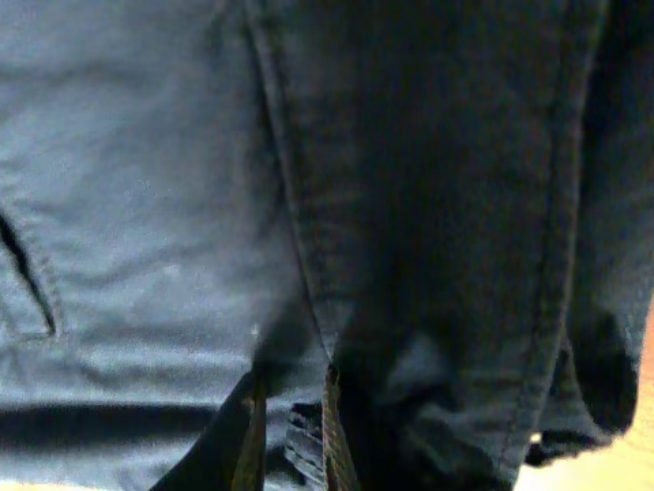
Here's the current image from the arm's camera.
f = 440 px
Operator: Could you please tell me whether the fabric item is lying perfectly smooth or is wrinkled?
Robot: Wrinkled, with some folds
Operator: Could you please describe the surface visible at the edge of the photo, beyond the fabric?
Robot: A light orange-tan surface
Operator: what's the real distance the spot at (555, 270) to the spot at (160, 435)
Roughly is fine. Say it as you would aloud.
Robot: One hundred eight millimetres
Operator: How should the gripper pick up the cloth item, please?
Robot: Gently pinch a raised fold or edge of the fabric and lift it slowly.
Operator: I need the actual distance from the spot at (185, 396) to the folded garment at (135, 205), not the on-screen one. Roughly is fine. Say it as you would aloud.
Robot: Fifty-three millimetres
